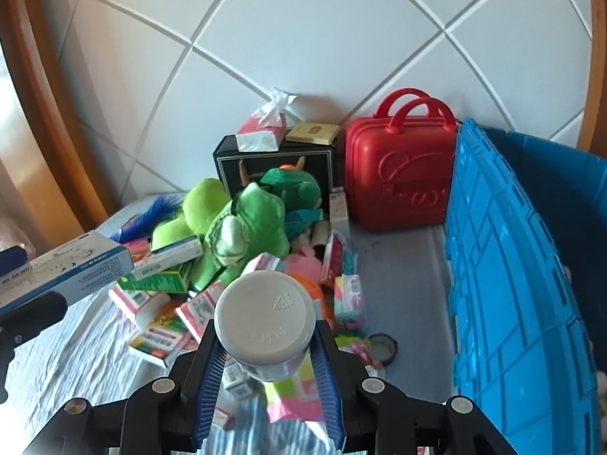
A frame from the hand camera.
Vertical direction in the photo, the wipes pack to the black box at (275, 159): up.
The white pill bottle, as compared with the blue plastic crate at (514, 287), is found further to the left in the image.
The horizontal direction the blue plastic crate at (514, 287) must move in the image to reach the black box at (275, 159) is left.
Taking the black box at (275, 159) as reference, the red mini suitcase at (397, 170) appears on the right side in the photo.
The horizontal direction the blue plastic crate at (514, 287) must move in the image to reach the wipes pack is left.
Considering only the image's vertical axis, the way the red mini suitcase at (397, 170) lies from the blue plastic crate at (514, 287) is up.
In distance from the camera, the white pill bottle compared with the blue plastic crate at (514, 287) is closer.
